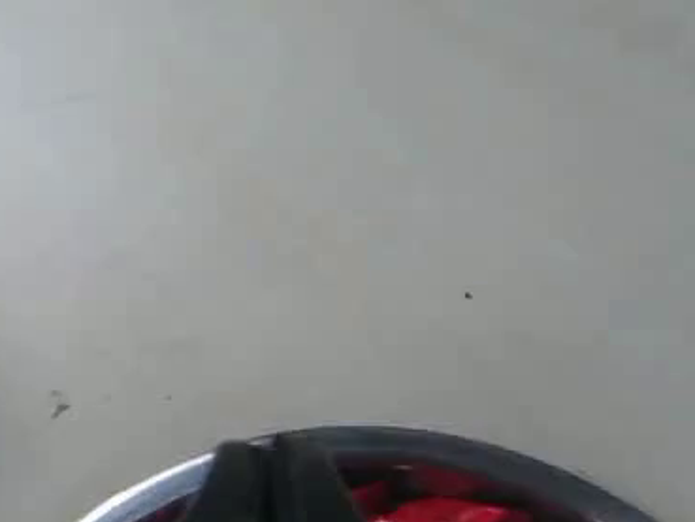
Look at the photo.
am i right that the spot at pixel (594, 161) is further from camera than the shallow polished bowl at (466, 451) Yes.
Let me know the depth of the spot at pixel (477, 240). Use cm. 27.4 centimeters.
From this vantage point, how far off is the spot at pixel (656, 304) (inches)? 10.5 inches.
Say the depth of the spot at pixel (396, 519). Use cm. 23.7 centimeters.
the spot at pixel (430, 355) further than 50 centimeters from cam No.
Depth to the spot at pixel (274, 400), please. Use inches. 10.5 inches.
